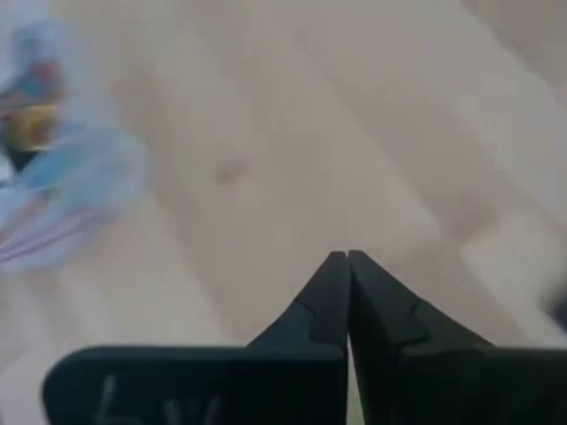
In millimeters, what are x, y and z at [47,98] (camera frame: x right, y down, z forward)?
(-187, -91, 315)

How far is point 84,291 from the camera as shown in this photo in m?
0.28

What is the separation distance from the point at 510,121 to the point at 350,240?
11.0cm

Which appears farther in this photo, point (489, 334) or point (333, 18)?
point (333, 18)

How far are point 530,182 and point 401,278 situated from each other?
85mm

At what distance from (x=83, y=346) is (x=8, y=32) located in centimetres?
28.3

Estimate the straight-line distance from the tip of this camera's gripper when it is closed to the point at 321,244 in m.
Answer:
0.12

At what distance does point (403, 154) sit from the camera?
219mm

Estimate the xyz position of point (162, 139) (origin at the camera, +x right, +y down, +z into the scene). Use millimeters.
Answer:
(-85, -51, 277)

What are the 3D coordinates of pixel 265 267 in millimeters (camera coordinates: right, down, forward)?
(-11, 33, 235)

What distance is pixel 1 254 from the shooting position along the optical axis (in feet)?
0.80

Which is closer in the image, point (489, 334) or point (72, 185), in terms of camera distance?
point (489, 334)

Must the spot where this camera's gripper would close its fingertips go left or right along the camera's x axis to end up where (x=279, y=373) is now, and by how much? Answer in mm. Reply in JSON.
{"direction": "left", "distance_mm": 18}

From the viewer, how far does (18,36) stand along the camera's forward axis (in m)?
0.34

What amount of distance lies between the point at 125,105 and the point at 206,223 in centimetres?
11.7

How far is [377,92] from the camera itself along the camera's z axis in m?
0.23

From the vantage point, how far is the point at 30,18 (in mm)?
344

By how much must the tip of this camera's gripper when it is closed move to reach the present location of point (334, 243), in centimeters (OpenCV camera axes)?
(1.3, 0.0, 11.5)

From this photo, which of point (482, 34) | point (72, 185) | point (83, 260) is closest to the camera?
point (482, 34)

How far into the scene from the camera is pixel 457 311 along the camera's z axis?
7.71 inches

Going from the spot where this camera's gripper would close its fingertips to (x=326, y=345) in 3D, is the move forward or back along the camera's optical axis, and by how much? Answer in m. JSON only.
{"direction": "back", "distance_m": 0.049}

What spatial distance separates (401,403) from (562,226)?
0.18 metres

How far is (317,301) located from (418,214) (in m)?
0.15

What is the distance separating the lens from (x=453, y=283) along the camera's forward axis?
19.9cm

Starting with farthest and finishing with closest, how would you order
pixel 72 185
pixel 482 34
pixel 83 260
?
pixel 83 260, pixel 72 185, pixel 482 34

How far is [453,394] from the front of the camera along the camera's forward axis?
1.70 inches

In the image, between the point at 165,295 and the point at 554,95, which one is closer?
the point at 554,95
